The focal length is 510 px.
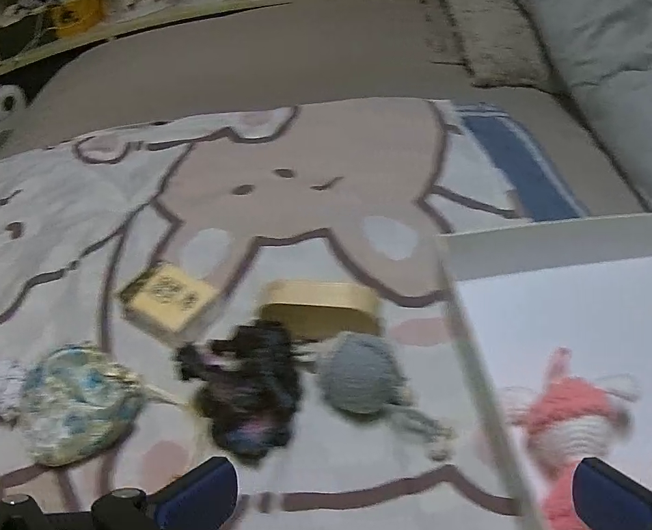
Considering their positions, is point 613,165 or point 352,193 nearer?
point 352,193

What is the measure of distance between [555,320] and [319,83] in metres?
0.52

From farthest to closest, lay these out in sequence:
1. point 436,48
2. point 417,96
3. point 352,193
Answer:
point 436,48 > point 417,96 > point 352,193

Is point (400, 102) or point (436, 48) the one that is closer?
point (400, 102)

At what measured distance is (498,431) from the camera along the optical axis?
0.28 m

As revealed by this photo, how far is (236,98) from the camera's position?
0.71 meters

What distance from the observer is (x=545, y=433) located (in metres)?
0.26

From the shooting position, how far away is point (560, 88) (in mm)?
715

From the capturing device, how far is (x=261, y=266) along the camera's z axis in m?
0.43

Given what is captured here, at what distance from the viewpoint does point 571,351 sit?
33.7cm

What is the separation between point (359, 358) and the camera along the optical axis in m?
0.31

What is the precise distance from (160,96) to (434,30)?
19.28 inches

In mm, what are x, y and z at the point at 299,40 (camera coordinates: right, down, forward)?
(-60, -408, 861)

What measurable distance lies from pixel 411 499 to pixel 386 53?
746 millimetres

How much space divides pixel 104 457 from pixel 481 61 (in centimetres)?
71.7

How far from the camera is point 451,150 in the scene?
20.71 inches

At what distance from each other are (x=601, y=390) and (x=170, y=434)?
27.9 cm

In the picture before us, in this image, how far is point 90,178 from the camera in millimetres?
561

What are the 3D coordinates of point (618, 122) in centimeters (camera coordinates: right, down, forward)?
(34.4, -18.6, 52.9)

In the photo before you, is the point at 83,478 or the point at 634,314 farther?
the point at 634,314

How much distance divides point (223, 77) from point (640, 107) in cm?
60.0

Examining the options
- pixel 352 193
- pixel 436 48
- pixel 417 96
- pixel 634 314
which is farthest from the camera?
pixel 436 48

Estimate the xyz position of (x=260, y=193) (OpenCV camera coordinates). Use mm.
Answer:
(-66, -72, 508)
